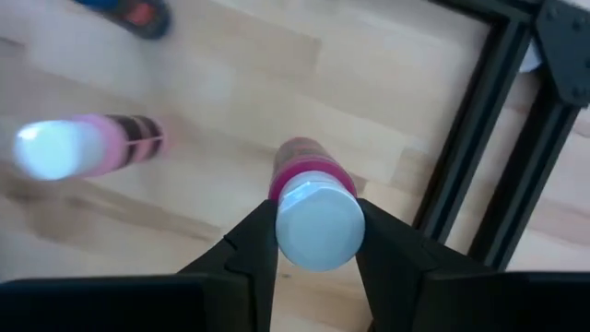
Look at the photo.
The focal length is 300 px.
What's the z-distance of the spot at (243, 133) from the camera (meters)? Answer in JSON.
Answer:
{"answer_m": 0.233}
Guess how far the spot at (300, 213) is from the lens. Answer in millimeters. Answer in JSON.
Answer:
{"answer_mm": 88}
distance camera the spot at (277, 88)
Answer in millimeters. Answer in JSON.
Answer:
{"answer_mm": 228}
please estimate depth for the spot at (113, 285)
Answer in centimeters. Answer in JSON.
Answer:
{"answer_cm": 3.4}
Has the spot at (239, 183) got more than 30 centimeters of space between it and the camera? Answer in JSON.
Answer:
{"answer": false}
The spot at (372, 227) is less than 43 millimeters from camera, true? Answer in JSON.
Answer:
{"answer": false}
